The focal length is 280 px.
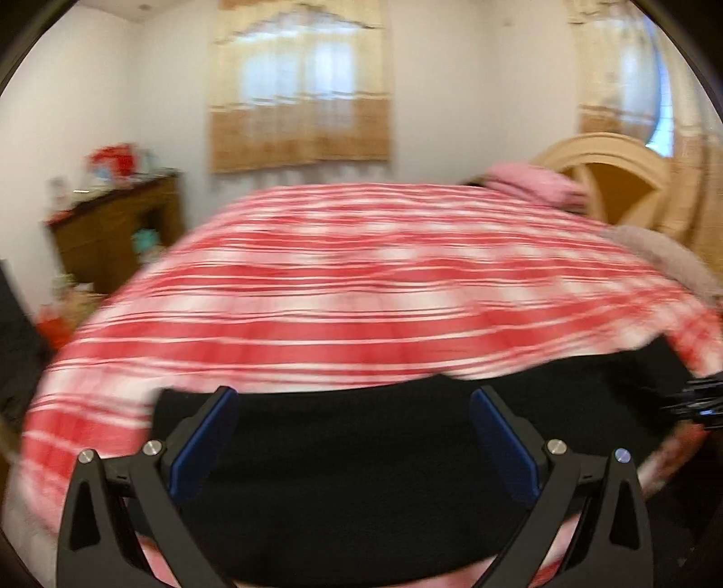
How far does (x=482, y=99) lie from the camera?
175.2 cm

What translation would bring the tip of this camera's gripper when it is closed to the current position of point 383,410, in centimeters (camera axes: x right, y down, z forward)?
(2.2, 4.0, 6.3)

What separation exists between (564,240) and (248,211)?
38.05 inches

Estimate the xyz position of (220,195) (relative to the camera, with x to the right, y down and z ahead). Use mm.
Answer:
(-1125, -944, 2008)

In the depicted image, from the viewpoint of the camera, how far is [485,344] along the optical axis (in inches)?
10.71

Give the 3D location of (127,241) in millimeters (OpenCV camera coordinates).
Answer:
(-1376, -401, 1231)

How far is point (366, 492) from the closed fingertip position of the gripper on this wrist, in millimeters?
78

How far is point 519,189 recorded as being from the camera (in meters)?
1.22

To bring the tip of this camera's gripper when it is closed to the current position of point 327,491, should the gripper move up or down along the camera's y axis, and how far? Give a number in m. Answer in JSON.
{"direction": "down", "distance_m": 0.075}

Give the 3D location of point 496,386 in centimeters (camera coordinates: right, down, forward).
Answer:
(12.9, 7.1, 22.0)

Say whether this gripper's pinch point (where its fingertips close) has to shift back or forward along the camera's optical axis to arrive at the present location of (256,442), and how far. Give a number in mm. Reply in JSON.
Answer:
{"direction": "forward", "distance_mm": 31}

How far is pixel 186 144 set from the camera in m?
1.72

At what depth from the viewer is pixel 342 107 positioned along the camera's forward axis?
5.743ft

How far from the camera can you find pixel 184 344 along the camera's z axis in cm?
25.1

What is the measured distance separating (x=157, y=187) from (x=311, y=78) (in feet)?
4.72

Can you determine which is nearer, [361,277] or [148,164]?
[361,277]

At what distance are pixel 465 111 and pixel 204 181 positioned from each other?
7.645ft

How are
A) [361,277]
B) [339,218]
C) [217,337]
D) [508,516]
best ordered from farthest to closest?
[339,218], [361,277], [217,337], [508,516]

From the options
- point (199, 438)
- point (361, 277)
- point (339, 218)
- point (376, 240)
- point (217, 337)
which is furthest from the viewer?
point (339, 218)

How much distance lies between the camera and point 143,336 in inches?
9.96

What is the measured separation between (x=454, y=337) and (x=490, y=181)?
1.61 m

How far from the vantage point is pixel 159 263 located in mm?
436

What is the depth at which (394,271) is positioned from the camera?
1.358ft

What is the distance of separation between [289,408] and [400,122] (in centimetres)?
236.1

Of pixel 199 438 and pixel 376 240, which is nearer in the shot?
pixel 199 438

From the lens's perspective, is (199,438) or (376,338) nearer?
(199,438)

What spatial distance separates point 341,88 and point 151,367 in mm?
2282
